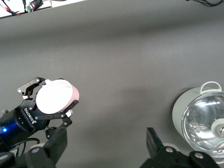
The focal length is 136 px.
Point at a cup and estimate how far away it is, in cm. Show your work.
Pixel: (56, 99)
Edge pixels: (36, 97), (79, 96)
Apparent size = √((79 − 36)² + (97 − 96)²) = 43 px
Actual size ≈ 9.8 cm
Depth = focal length × actual size / apparent size = 136 × 9.8 / 43 = 31.0 cm
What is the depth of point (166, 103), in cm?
61.6
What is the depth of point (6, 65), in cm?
70.2
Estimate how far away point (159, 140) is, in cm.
12.1
